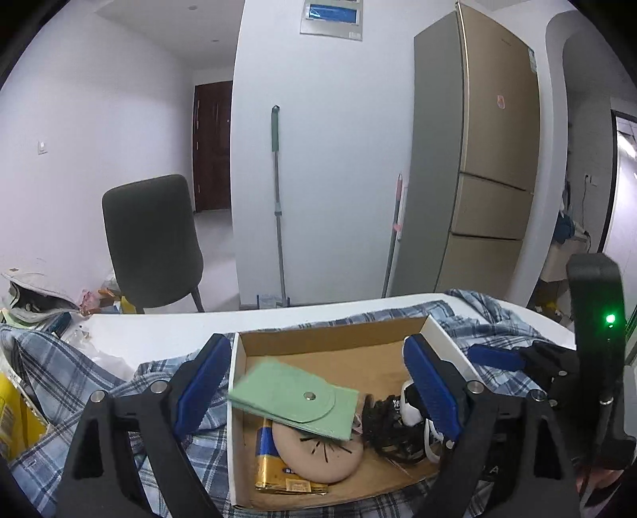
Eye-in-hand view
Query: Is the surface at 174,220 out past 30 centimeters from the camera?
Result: yes
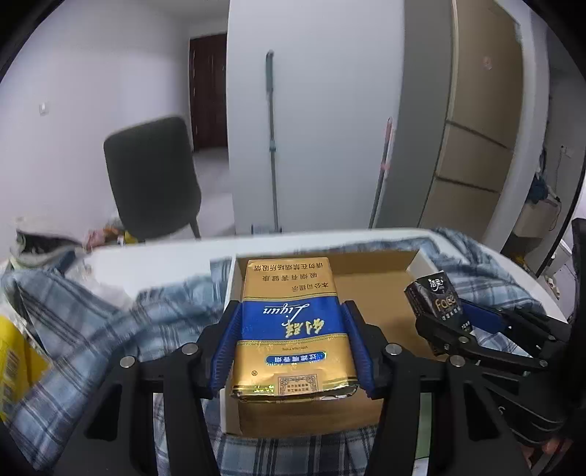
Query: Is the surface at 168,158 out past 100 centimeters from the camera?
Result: no
